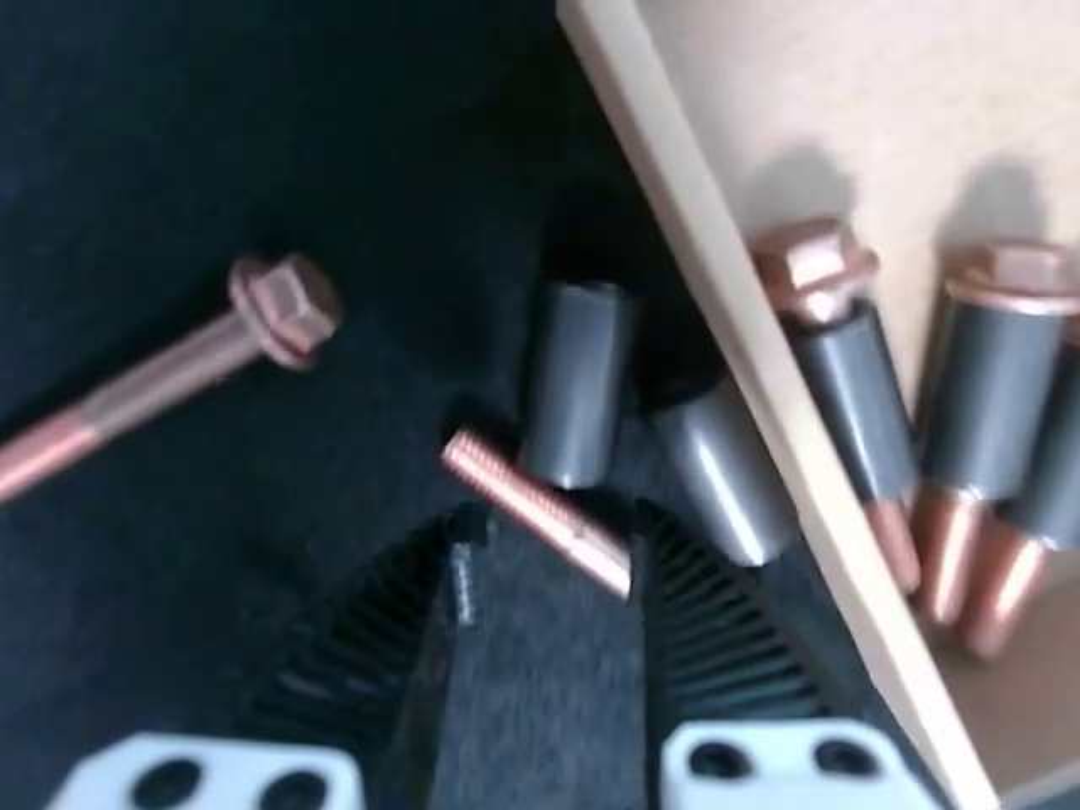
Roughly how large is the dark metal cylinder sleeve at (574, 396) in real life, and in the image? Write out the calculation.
True span ≈ 3.5 cm
Endpoints: (560, 486), (593, 286)
Span in the image = √((593 - 560)² + (486 - 286)²) = 203 px
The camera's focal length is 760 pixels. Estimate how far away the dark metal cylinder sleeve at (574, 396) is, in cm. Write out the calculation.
Distance = focal length × true span / span in the image = 760 × 3.5 / 203 = 13.1 cm
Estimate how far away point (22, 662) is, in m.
0.163
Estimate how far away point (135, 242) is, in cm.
13.8
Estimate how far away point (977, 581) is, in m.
0.155
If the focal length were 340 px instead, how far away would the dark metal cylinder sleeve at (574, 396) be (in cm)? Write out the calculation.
Distance = focal length × true span / span in the image = 340 × 3.5 / 203 = 5.9 cm
